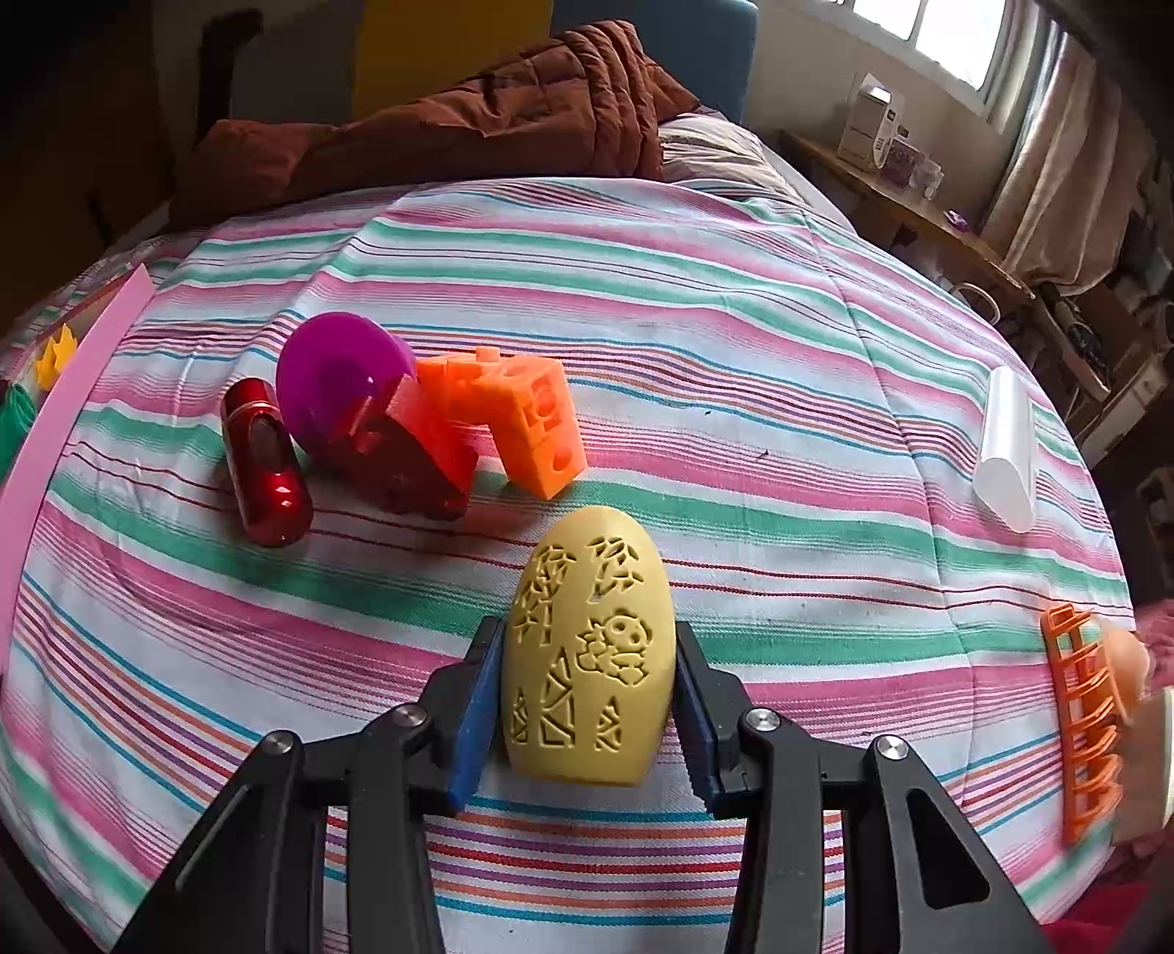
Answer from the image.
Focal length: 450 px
Question: For the striped bedsheet near [780, 395] and the yellow egg near [588, 627], whose distance to the camera is larger? Answer in JSON.
Answer: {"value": "striped bedsheet"}

Question: will need to grip the yellow egg near [588, 627], how wide is it
Report lengths in inches. Answer in JSON.
Answer: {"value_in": 1.6}

